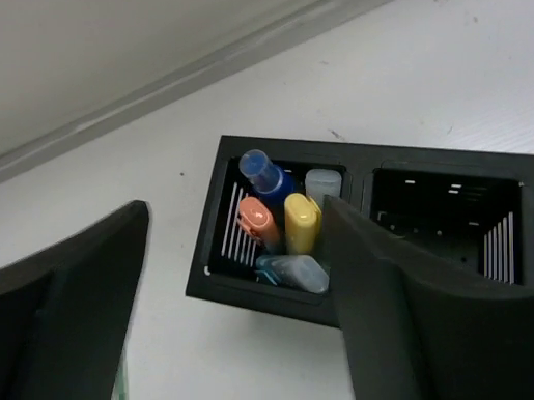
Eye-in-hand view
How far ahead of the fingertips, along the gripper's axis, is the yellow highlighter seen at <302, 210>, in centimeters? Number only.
4
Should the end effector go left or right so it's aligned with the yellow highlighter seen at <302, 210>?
right
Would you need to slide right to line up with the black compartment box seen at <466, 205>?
Yes.
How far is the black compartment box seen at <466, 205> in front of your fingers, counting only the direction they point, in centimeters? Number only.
7
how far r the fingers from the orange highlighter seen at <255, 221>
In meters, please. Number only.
0.09
